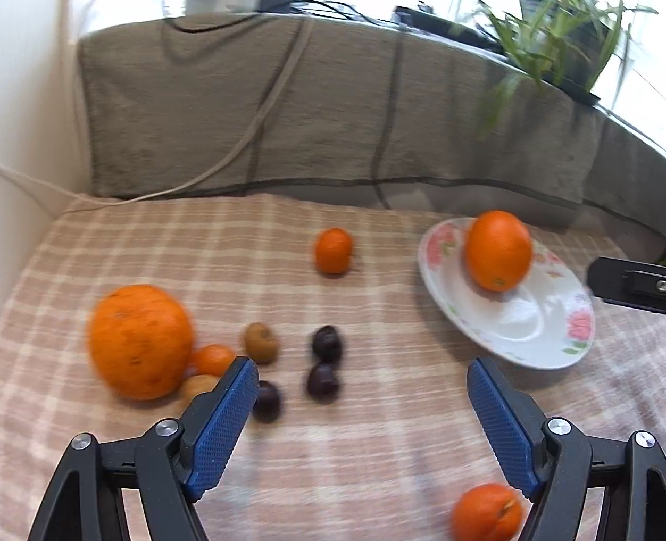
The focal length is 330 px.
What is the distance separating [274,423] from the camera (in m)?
0.18

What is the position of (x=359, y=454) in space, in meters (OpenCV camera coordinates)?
(0.014, 0.109, 0.171)

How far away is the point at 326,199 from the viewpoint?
1.209 feet

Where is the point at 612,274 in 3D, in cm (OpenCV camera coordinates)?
(12.1, 0.2, 10.4)

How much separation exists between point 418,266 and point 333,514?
0.22 m

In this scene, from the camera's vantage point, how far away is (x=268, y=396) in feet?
0.59

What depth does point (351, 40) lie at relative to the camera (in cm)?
25.3

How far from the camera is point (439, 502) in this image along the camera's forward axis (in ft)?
0.49

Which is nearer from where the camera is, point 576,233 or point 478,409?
point 478,409

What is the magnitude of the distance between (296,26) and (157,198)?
0.810ft

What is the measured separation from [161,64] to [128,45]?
0.05 m

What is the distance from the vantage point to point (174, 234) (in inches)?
11.35

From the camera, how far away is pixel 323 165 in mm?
346

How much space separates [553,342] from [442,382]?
110mm

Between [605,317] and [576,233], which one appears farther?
[576,233]

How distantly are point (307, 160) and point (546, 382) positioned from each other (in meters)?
0.32

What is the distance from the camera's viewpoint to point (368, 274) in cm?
28.3

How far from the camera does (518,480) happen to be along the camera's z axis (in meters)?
0.06

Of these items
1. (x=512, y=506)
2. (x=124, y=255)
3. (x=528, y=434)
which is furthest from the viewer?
(x=124, y=255)

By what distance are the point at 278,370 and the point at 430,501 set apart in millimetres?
128

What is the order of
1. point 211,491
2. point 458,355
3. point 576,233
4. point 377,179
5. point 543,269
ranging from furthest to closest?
point 576,233 > point 377,179 > point 543,269 > point 458,355 > point 211,491

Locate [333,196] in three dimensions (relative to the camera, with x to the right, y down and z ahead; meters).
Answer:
(0.000, -0.085, 0.367)

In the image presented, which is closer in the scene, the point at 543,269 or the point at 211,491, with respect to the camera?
the point at 211,491
